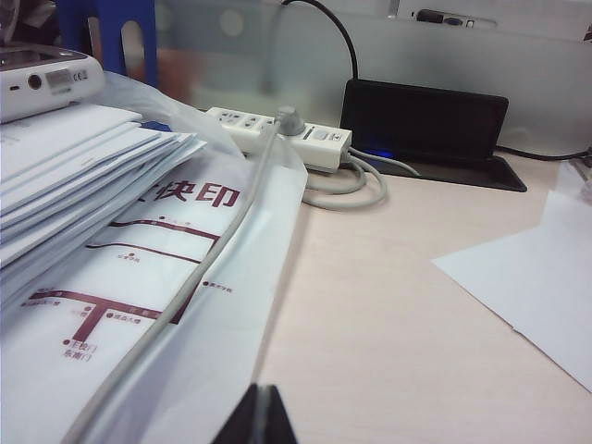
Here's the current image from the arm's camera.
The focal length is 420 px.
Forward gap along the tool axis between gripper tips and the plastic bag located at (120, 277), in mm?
176 millimeters ahead.
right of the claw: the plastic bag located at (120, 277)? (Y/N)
N
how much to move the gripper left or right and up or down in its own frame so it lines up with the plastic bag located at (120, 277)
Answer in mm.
Move 122 millimeters to the left and 99 millimeters down.
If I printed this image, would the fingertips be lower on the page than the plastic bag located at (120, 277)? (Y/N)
Y.
